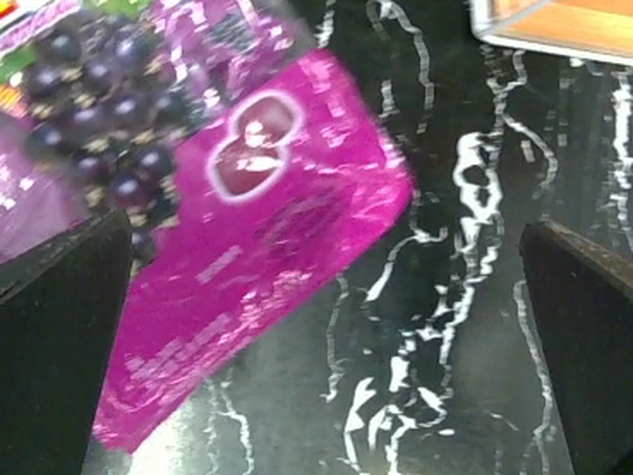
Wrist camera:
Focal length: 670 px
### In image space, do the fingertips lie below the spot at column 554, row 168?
yes

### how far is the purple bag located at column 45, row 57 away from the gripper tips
approx. 111 mm

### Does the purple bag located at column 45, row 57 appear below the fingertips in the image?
no

